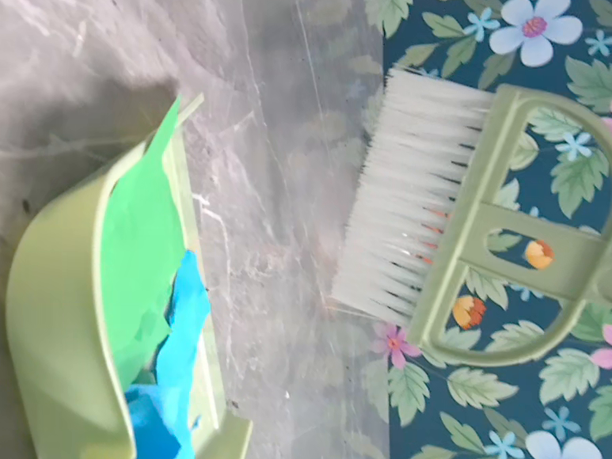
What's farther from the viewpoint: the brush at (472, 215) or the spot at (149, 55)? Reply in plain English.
Of the pair the brush at (472, 215) and the spot at (149, 55), the one farther out is the brush at (472, 215).
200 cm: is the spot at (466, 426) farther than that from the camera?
no
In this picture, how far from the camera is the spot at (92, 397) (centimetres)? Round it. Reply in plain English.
Relative to the camera, the spot at (92, 397) sits at a depth of 10 cm.
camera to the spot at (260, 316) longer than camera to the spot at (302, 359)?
no
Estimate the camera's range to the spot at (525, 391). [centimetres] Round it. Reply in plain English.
The spot at (525, 391) has a depth from the camera of 78 cm.
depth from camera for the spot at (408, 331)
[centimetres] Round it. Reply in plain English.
The distance from the camera to the spot at (408, 331) is 27 cm.
